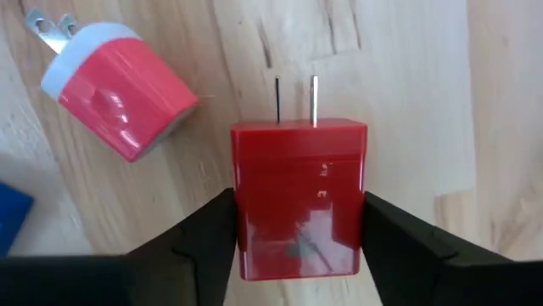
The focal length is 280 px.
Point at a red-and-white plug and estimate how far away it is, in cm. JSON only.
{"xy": [114, 88], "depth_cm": 8.1}
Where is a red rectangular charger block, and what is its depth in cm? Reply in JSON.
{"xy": [299, 191], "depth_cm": 9.0}
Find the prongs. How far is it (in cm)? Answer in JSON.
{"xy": [314, 102], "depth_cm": 11.4}
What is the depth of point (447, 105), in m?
0.119
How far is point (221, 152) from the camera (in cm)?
11.8
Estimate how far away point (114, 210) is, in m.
0.121
